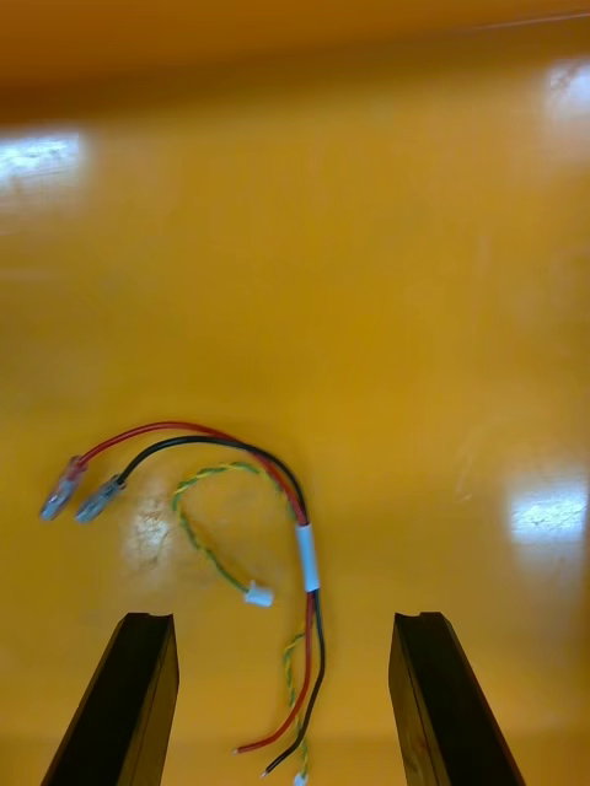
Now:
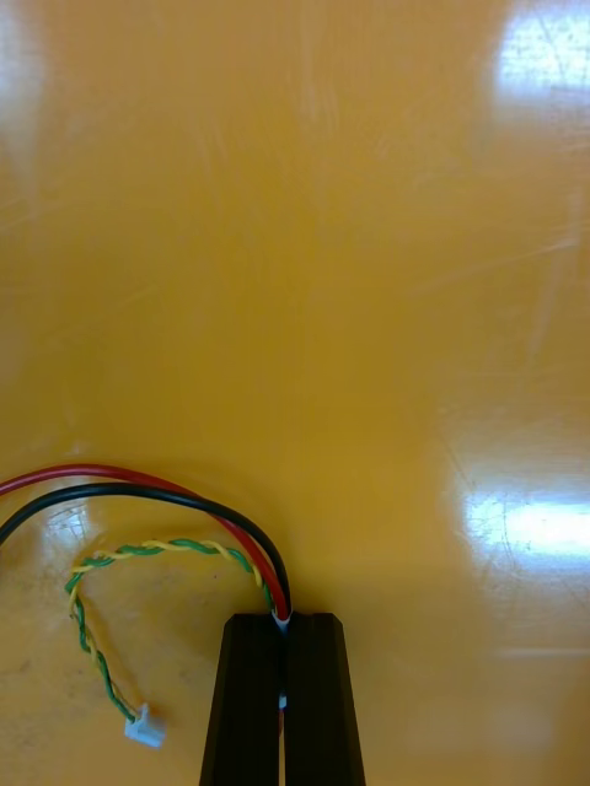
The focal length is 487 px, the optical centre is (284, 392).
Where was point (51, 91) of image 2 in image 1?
[173, 206]
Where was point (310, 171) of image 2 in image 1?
[318, 236]
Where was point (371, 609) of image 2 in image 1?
[380, 513]
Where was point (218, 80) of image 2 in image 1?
[263, 192]
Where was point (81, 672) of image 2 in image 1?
[190, 562]
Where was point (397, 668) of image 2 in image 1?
[403, 558]
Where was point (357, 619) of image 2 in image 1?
[371, 520]
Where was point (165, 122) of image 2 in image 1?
[235, 216]
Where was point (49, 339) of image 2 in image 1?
[172, 342]
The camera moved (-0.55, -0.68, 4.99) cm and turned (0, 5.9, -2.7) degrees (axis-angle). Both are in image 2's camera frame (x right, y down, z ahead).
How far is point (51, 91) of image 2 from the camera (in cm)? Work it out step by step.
Same point in image 1: (173, 206)
Lens distortion: small
Without the rotation = (173, 206) rotated by (0, -5.9, 2.7) degrees = (128, 194)
Parallax in y = 194 − 91 = 103 px
Pixels from centre = 194 − 392 = -198 px
Depth = (focal length × move down − pixels from centre × move ahead) / parallax = (487 × (-0.68) − (-198) × 4.99) / 103 = (-331.16 − (-988.02)) / 103 = 656.86 / 103 = 6.4 cm
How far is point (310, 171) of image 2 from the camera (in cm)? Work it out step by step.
Same point in image 1: (318, 236)
Lens distortion: small
Without the rotation = (318, 236) rotated by (0, -5.9, 2.7) degrees = (275, 237)
Parallax in y = 237 − 171 = 66 px
Pixels from centre = 237 − 392 = -155 px
Depth = (focal length × move down − pixels from centre × move ahead) / parallax = (487 × (-0.68) − (-155) × 4.99) / 66 = (-331.16 − (-773.45)) / 66 = 442.29 / 66 = 6.7 cm
